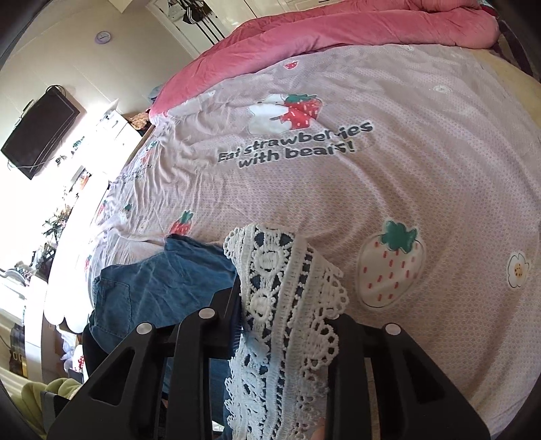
Checking: how far is the spot at x=104, y=248 from my camera right now (cm)? -> 46
Give me the range from the camera to the spot at x=331, y=188. Answer in cm. -> 21
Which is nearest the camera out of the spot at x=230, y=87 and the spot at x=167, y=77? -> spot at x=230, y=87
Compute the depth of the spot at x=277, y=237 in camera coordinates. Answer in cm. -> 9
What's the camera's distance to the spot at x=370, y=292 (cm)? -> 14
Please report the distance between the lens and the spot at x=110, y=128. Answer in cm. -> 123
